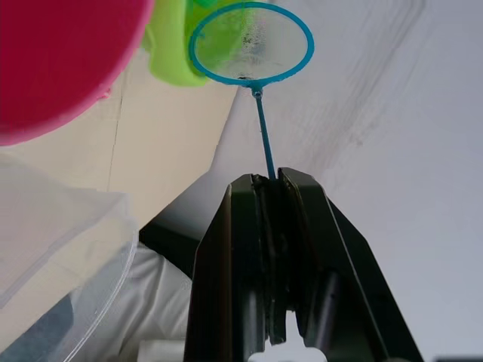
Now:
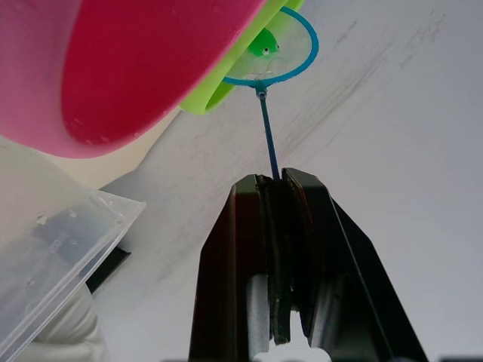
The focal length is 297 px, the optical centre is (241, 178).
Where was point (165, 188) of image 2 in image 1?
hidden
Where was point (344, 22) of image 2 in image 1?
out of view
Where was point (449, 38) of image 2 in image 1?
out of view
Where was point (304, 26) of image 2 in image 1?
moved
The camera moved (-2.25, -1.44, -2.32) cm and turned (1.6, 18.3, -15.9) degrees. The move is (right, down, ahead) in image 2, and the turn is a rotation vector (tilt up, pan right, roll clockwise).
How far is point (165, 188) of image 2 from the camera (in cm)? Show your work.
Same point in image 1: hidden, so can't triangulate
Depth ≈ 77.2 cm
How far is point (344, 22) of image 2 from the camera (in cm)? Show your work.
Same point in image 1: out of view, so can't triangulate
Depth ≈ 56.9 cm
